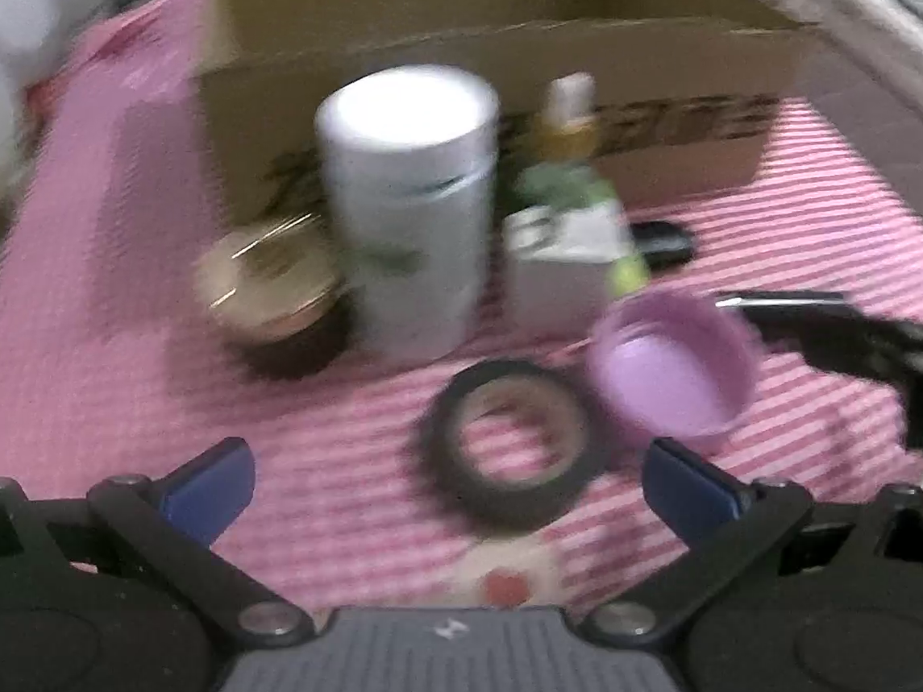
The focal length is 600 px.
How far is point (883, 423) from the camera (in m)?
0.225
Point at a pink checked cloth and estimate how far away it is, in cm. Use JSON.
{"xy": [101, 373], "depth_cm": 24.2}
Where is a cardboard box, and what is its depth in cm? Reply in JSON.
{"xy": [692, 64], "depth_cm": 25.0}
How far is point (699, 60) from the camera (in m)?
0.248
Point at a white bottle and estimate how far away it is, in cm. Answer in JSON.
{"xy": [405, 137], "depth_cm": 17.1}
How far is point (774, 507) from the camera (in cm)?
8.0
